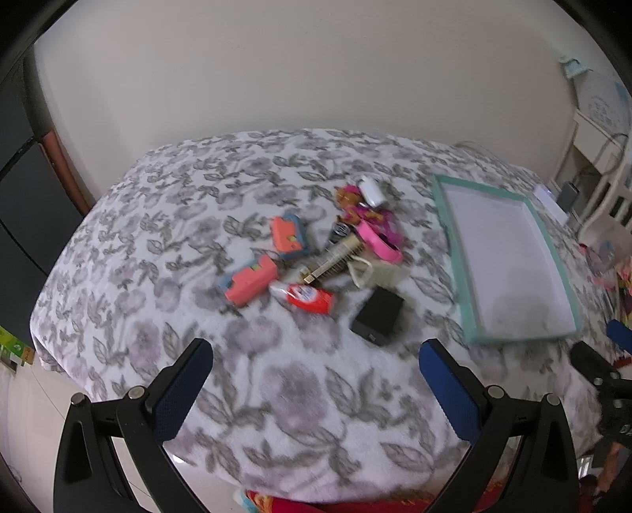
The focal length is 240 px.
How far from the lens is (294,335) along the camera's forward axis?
256mm

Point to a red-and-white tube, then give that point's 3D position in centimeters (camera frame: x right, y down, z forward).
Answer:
(307, 297), at (-0.8, 2.8, 26.2)

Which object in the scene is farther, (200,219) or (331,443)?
(200,219)

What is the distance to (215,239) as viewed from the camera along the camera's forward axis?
1.135 feet

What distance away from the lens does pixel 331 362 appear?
0.779ft

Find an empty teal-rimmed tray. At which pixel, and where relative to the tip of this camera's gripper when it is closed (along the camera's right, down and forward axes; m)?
[509,263], offset (0.303, -0.048, 0.159)

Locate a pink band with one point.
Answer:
(380,242)

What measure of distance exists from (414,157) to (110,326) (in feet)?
2.14

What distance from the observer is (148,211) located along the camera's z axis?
1.350ft

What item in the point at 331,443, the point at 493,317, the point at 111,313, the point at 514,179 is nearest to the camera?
the point at 331,443

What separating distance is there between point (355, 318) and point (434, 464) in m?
0.18

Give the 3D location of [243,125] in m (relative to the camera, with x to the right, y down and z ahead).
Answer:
(-0.210, -0.430, 0.598)

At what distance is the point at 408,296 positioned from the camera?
0.28m

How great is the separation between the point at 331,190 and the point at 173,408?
1.267 ft

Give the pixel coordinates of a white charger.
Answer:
(372, 190)

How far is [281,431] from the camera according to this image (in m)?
0.20

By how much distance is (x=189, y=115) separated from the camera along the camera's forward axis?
576mm

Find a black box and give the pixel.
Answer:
(378, 317)

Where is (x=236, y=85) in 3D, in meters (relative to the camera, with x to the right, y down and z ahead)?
(-0.216, -0.514, 0.497)

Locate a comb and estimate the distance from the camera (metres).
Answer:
(335, 263), 0.272 metres

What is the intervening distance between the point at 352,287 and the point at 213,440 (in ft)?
0.78

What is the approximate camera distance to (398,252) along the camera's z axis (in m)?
0.28

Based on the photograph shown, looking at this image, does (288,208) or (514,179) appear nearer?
(288,208)
